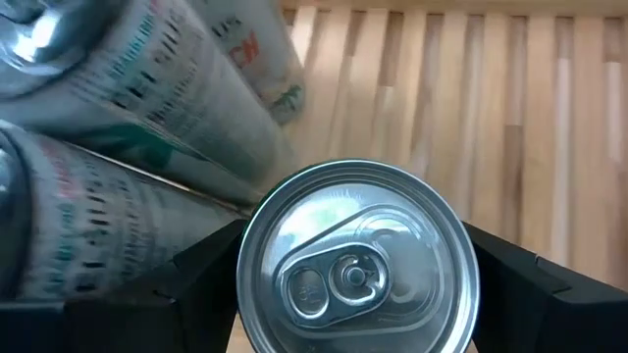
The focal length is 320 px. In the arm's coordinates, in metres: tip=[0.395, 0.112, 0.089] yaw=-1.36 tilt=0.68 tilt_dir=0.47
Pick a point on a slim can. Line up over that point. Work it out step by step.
Slim can: at (101, 222)
Spot straight below the gripper: (345, 234)
Offset right in the picture ≈ -0.047 m
Offset up in the picture ≈ -0.003 m
Picture right, in the arm's axes = (cos(yaw), sin(yaw)) = (cos(-1.36), sin(-1.36)) = (0.209, -0.978)
Picture up, in the arm's axes = (-sin(yaw), cos(yaw)) = (0.978, 0.209)
Move = offset right × picture right + offset up × picture up = -0.047 × (0.209, -0.978) + (-0.003) × (0.978, 0.209) = (-0.013, 0.045) m
New position = tip + move = (0.395, 0.112) + (-0.013, 0.045) = (0.382, 0.157) m
Length of the move = √((-0.013)² + 0.045²) = 0.047 m
Lined up before moving (within 0.02 m)? 0.047 ≥ 0.02, so no
